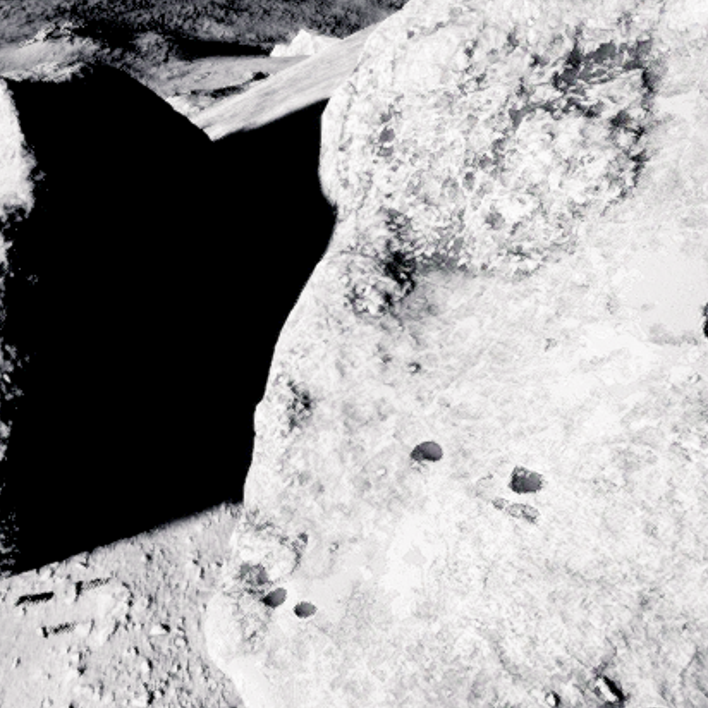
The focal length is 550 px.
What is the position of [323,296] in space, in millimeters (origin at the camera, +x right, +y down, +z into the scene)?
(-139, -233, 2282)

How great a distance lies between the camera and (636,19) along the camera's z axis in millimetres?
2130

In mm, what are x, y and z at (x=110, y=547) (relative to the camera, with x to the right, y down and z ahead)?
(-1234, 979, 2595)

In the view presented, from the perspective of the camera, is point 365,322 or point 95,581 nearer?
point 365,322

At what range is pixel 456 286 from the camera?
2217mm

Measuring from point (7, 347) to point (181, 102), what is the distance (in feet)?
28.5

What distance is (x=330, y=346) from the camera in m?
2.14

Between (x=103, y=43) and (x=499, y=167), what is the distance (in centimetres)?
5707

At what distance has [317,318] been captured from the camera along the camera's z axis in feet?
7.31

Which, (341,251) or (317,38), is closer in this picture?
(341,251)

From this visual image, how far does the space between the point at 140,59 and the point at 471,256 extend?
173 ft

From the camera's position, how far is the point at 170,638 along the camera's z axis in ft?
6.87

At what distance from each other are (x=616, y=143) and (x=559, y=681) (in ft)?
5.54

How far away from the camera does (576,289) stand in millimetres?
1957

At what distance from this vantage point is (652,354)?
5.65 ft

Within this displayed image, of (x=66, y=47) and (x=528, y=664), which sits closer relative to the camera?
(x=528, y=664)

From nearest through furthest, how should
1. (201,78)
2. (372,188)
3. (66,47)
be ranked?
(372,188) < (201,78) < (66,47)

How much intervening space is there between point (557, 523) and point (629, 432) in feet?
1.08

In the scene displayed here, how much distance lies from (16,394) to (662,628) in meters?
2.23

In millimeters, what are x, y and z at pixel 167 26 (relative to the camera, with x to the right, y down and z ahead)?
(-25203, -43454, 72422)

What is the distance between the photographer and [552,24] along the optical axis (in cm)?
218

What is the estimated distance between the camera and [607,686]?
52.8 inches

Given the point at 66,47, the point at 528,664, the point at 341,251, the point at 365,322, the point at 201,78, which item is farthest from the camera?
the point at 66,47
